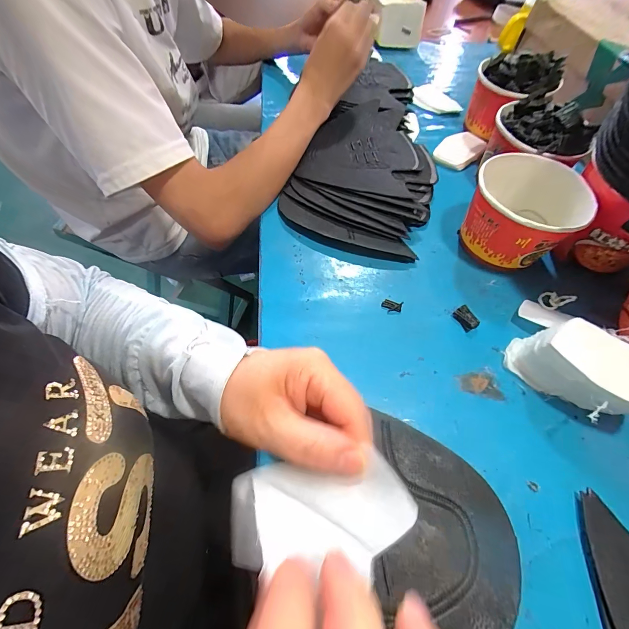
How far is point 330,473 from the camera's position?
0.559 feet

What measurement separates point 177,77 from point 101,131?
0.20m

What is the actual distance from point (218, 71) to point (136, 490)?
1.12m

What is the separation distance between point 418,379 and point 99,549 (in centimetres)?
26.9

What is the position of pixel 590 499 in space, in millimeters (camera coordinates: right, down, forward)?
(231, 154, 269)

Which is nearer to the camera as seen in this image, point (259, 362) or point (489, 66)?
point (259, 362)

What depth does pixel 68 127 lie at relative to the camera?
304 millimetres

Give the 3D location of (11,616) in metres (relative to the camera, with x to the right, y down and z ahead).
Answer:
(-0.115, 0.115, 0.123)

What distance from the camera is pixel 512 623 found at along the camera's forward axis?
0.681 ft

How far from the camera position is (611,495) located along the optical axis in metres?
0.27

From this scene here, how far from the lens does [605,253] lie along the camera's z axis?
1.226 ft

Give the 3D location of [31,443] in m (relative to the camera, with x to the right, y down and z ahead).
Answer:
(-0.132, 0.060, 0.151)

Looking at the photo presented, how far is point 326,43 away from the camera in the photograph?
47.6 centimetres

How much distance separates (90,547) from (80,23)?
372 mm

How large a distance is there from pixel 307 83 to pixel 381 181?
0.19 m

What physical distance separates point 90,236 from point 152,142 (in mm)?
283

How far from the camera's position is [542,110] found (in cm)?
40.4

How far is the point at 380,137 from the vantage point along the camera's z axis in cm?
47.2

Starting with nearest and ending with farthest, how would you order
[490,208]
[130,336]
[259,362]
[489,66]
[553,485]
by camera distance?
[259,362] < [130,336] < [553,485] < [490,208] < [489,66]

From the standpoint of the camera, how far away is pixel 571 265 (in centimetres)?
41.3

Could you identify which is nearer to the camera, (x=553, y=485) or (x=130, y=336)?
(x=130, y=336)

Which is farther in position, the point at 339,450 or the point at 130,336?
the point at 130,336

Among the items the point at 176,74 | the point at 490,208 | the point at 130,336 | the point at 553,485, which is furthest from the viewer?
the point at 176,74
